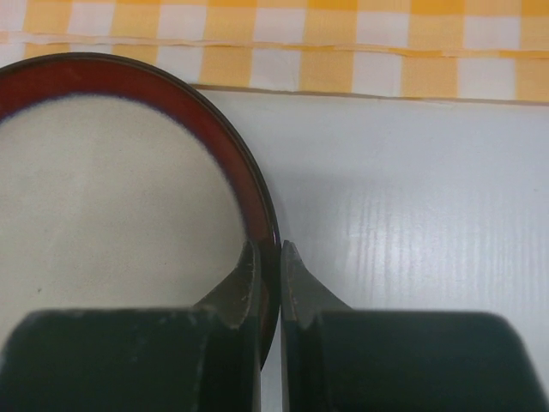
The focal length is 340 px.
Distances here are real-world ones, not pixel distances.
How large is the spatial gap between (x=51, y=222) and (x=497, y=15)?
0.796ft

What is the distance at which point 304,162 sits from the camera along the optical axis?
0.541 feet

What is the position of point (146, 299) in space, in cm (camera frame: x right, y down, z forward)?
(-6.4, 4.6, 16.6)

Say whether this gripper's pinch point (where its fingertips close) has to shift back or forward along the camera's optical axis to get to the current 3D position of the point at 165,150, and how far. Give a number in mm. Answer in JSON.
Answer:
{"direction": "forward", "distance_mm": 20}

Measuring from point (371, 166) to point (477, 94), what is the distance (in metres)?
0.060

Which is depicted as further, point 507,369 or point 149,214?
point 149,214

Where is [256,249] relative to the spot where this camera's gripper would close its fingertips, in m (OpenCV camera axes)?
(-0.006, 0.000, -0.016)

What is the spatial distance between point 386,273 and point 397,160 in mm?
54

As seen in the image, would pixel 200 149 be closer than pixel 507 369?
No

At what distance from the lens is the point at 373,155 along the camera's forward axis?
16.2cm

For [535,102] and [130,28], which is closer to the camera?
[535,102]

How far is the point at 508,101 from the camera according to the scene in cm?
15.7

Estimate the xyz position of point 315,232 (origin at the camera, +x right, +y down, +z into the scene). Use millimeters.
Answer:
(19, 13, 162)

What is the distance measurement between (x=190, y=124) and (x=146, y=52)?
0.047 meters

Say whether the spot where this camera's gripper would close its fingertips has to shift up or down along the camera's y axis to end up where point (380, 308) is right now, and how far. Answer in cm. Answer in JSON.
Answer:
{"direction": "down", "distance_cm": 3.1}

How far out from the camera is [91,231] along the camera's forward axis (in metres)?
0.170

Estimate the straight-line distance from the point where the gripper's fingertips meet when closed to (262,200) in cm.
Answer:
2.3

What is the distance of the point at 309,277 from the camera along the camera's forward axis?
0.335ft

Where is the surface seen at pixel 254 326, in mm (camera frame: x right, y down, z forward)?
(-4, 23, 63)

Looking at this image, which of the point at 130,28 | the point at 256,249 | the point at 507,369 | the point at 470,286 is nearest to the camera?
the point at 507,369

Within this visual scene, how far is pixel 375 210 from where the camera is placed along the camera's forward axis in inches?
6.31

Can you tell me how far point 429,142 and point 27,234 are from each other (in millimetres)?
208

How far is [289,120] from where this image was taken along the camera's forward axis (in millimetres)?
167

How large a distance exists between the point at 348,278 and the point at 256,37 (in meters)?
0.127

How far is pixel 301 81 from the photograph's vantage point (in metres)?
0.166

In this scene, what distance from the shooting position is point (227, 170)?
0.541 ft

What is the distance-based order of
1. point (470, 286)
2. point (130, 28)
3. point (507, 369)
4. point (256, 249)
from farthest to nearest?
1. point (130, 28)
2. point (470, 286)
3. point (256, 249)
4. point (507, 369)
